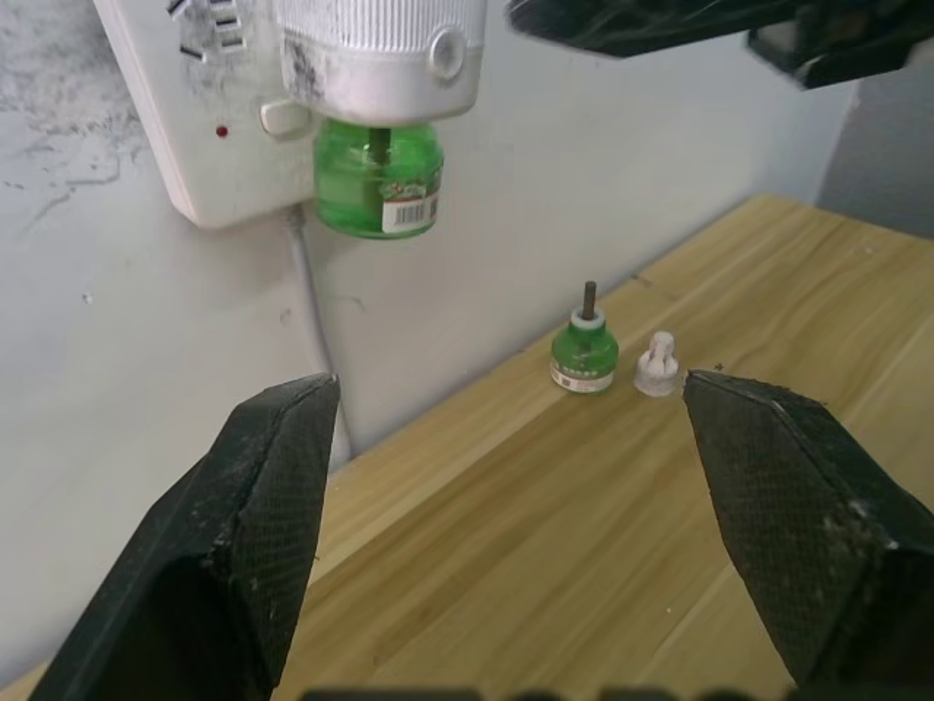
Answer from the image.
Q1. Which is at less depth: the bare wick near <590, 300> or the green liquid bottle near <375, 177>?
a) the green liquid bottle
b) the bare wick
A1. a

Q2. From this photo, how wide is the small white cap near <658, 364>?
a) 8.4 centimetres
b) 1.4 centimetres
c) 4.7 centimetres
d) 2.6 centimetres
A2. d

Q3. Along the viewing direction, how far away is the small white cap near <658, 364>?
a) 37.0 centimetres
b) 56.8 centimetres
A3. a

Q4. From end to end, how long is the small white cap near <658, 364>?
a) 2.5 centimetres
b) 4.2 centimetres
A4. b

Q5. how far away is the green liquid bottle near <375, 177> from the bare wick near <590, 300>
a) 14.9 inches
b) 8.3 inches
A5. b

